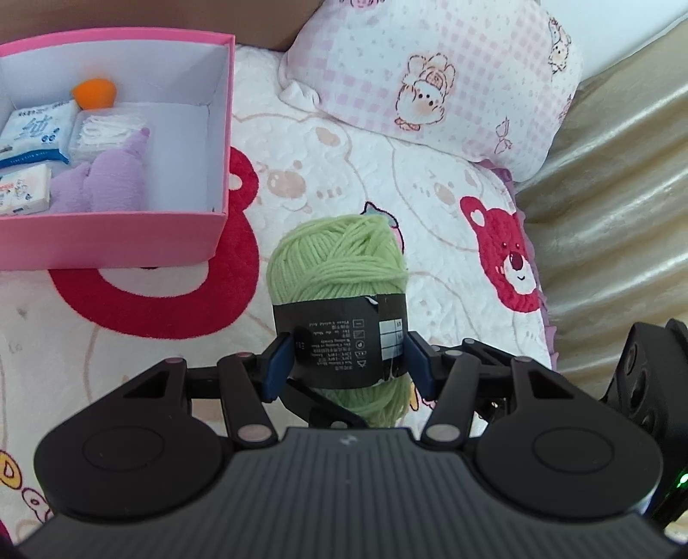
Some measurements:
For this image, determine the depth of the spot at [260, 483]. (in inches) Roughly 2 in.
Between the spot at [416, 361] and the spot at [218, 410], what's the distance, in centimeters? Roughly 19 cm.
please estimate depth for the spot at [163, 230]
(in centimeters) Roughly 19 cm.
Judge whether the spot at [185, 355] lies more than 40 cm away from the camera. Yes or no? No.
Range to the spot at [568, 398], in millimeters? Roughly 65 mm.
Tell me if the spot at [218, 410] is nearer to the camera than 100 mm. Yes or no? No.
